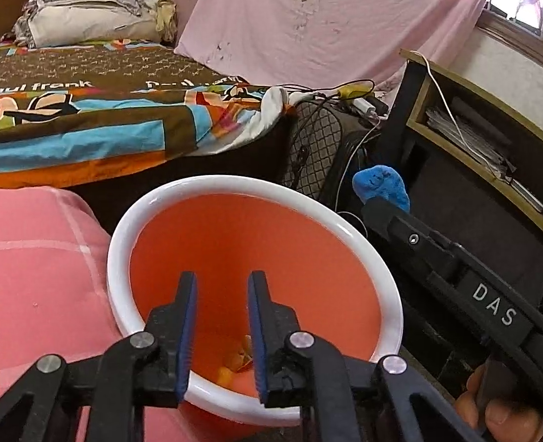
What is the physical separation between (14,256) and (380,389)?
21.8cm

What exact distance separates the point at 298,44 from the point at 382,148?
0.725 m

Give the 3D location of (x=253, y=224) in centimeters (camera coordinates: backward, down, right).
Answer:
(-37.2, 0.5, -2.2)

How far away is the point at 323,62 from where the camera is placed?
1.035 metres

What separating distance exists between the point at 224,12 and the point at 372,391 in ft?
5.397

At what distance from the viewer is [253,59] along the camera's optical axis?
4.053 ft

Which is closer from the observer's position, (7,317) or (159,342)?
(159,342)

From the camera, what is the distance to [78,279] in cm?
17.9

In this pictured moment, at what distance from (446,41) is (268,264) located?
794mm

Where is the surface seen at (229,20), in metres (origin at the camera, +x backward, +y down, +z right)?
(-1.265, -0.989, -0.170)

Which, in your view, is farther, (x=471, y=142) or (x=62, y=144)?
(x=471, y=142)

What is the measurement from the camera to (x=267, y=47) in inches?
46.55

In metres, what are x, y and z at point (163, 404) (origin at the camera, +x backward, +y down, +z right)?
(-0.064, 0.047, -0.025)

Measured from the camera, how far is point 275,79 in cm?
118.9

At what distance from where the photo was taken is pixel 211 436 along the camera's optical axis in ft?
0.529

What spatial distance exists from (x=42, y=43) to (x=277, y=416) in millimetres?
1858

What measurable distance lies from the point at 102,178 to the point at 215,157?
0.830ft

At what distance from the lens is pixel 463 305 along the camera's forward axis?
90 mm

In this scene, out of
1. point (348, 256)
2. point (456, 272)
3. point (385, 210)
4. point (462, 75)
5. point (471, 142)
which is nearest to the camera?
point (456, 272)

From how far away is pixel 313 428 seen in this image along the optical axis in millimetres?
53

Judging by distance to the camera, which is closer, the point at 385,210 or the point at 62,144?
the point at 385,210

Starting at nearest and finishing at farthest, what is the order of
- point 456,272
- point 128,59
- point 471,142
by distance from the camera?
1. point 456,272
2. point 471,142
3. point 128,59

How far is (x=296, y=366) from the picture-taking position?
76mm
